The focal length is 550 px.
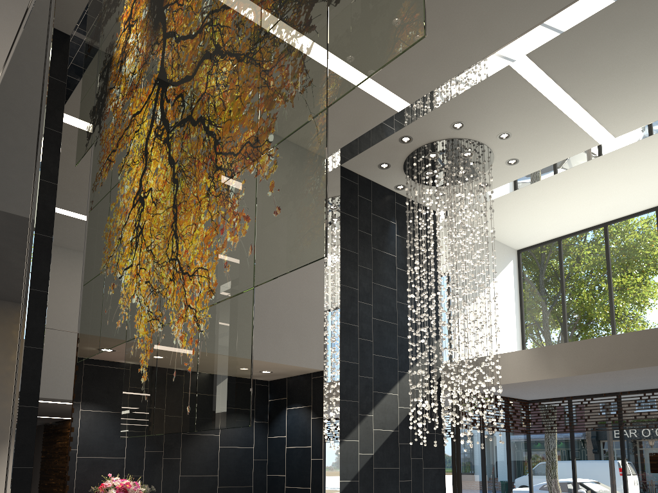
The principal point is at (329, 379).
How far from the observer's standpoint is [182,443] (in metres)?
7.48

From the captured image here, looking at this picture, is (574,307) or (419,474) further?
(574,307)

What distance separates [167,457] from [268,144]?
18.8ft

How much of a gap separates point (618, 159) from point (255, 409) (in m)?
6.46

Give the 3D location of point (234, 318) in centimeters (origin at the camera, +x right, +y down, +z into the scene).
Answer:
(-40, -26, 234)

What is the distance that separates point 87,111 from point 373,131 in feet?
13.4

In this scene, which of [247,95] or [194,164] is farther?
[194,164]

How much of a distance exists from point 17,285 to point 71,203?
503cm

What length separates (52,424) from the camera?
5246mm

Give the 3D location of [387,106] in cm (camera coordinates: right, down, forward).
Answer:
(72, -340, 689)

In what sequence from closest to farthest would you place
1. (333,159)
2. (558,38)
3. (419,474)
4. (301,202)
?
(301,202), (558,38), (333,159), (419,474)

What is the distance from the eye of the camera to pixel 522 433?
35.3 ft

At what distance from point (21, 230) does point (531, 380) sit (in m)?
8.11

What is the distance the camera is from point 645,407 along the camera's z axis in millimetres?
9312

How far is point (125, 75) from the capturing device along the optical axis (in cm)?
379

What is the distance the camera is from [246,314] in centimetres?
227

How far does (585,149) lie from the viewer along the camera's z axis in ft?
25.6

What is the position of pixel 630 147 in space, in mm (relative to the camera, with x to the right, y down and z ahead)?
(4218, -3247, 7764)

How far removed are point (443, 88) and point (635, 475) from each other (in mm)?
6908

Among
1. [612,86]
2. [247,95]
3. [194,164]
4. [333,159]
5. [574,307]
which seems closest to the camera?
[247,95]

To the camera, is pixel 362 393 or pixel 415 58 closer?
pixel 415 58

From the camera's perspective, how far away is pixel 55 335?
17.6ft

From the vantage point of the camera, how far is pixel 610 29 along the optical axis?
567 cm
